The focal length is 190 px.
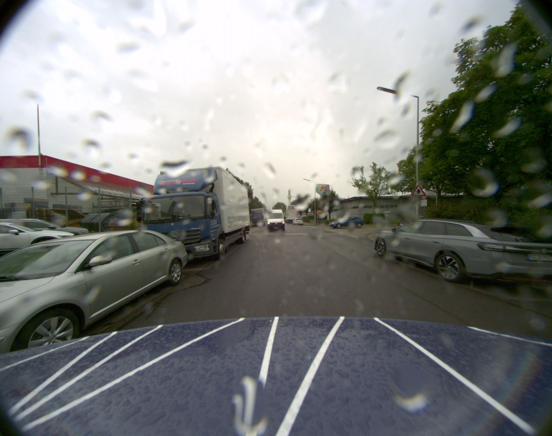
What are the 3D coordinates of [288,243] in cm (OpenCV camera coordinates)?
(73, 152, 1289)

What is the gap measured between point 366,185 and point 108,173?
4005cm

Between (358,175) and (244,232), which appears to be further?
(358,175)

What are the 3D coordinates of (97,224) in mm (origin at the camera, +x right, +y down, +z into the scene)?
(-14881, 345, 16077)

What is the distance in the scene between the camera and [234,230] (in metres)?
9.38

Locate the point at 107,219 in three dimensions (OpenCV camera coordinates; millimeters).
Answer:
(-15193, -81, 17327)

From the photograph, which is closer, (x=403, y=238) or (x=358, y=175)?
(x=403, y=238)

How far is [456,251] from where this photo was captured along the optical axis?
14.8 feet

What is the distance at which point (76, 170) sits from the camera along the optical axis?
25.5 metres

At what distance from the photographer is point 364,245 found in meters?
11.4

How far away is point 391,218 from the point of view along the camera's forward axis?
36.7 meters

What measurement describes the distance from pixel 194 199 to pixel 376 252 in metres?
7.28

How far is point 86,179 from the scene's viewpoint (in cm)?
2696

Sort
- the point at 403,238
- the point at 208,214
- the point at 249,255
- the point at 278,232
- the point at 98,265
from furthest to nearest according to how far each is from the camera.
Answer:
1. the point at 278,232
2. the point at 249,255
3. the point at 208,214
4. the point at 403,238
5. the point at 98,265

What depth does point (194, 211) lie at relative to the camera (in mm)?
7691

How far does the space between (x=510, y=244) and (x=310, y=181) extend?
3514 centimetres

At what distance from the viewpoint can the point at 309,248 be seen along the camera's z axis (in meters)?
10.7

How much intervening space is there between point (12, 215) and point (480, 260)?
28.4 meters

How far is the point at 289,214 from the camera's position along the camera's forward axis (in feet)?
168

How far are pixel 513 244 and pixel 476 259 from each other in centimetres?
68

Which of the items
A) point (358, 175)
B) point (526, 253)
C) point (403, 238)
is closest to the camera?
point (526, 253)

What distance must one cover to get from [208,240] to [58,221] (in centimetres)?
2071
